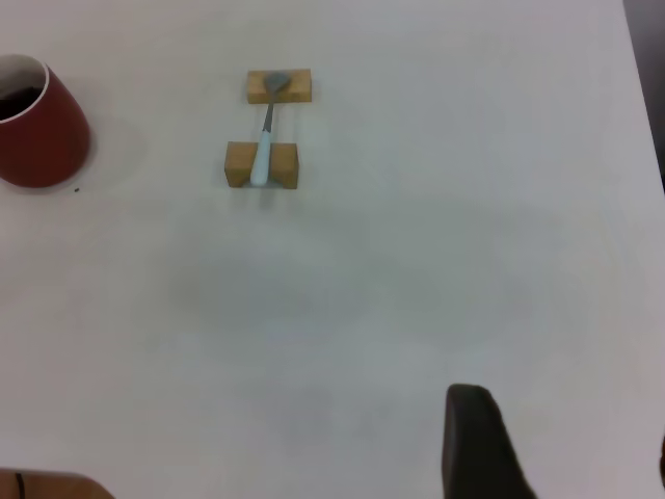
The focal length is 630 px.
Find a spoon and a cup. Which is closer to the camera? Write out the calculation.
Spoon: at (275, 82), depth ~ 62.3 cm
Cup: at (45, 130), depth ~ 53.6 cm
Comparison: 53.6 < 62.3
Closer to the camera: cup
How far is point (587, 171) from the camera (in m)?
0.574
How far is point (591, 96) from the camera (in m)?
0.617
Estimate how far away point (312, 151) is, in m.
0.594
